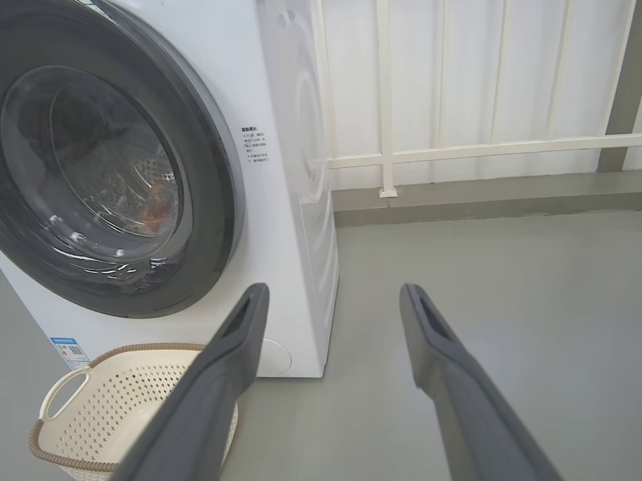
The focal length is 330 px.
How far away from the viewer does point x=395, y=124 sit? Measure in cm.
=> 117.3 cm, roughly.
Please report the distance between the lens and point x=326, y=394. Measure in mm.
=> Around 631 mm.
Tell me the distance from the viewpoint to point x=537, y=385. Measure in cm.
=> That's 58.2 cm.
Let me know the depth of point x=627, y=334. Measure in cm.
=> Maybe 64.9 cm.
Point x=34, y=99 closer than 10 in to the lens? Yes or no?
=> no
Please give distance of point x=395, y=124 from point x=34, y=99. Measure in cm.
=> About 100.4 cm apart.
